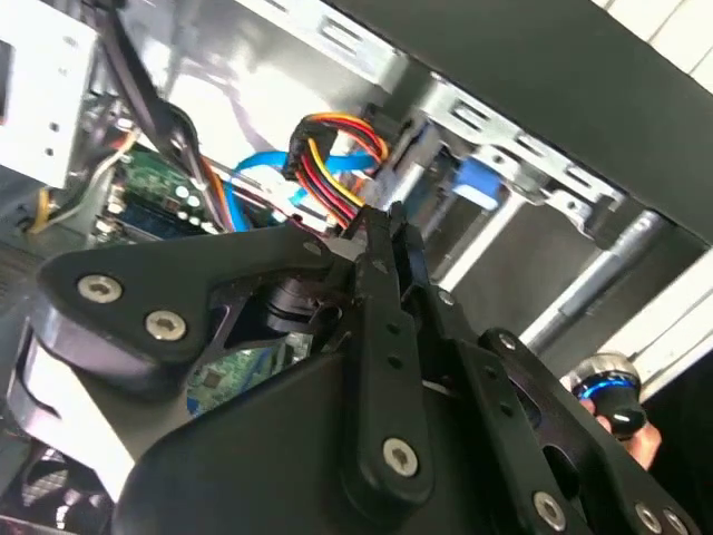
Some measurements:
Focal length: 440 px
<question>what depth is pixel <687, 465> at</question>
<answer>~505 mm</answer>
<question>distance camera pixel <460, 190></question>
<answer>~161 mm</answer>
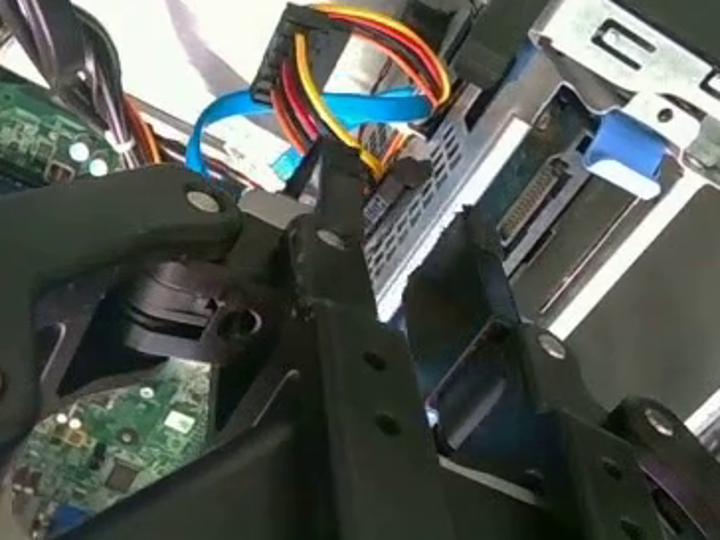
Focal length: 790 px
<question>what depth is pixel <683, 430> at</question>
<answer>~122 mm</answer>
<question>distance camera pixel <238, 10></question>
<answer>~307 mm</answer>
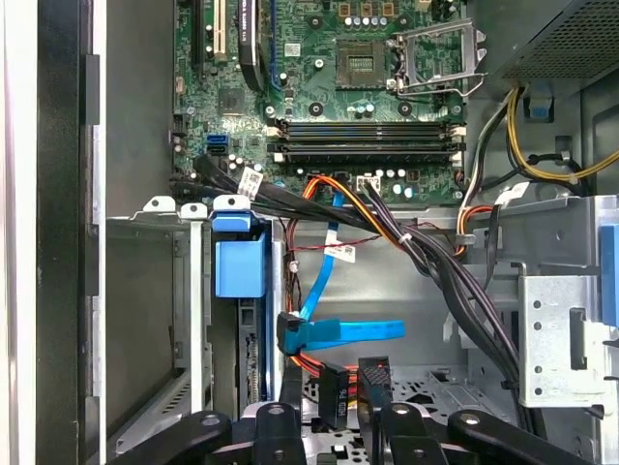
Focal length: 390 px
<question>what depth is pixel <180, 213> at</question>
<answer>~183 mm</answer>
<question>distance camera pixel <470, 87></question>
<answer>~304 mm</answer>
